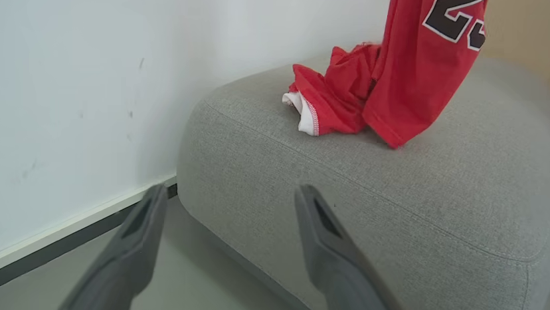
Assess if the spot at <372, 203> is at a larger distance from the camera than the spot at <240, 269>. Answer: No.
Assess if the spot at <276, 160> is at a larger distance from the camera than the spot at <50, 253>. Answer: No.
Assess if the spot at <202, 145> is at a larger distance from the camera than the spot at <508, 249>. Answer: Yes.
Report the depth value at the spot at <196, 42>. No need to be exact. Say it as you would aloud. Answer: Sixty-four centimetres.
